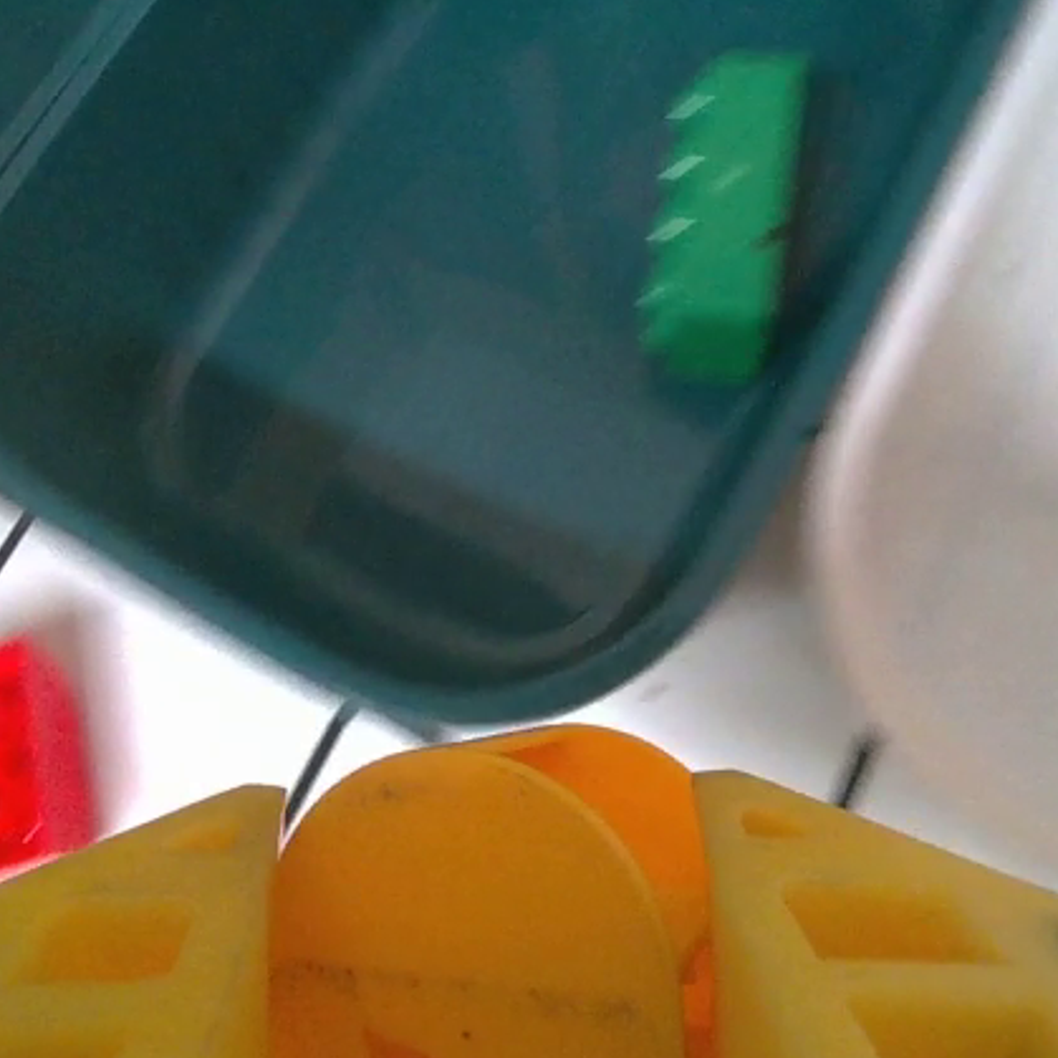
the green lego at column 725, row 220 is the destination; in depth from the camera, the orange-yellow rounded lego at column 488, row 864 goes farther
Moving the orange-yellow rounded lego at column 488, row 864 over to the green lego at column 725, row 220 requires a horizontal shift in the frame to the right.
Sliding the orange-yellow rounded lego at column 488, row 864 over to the green lego at column 725, row 220 would move it in the image in this vertical direction: up.
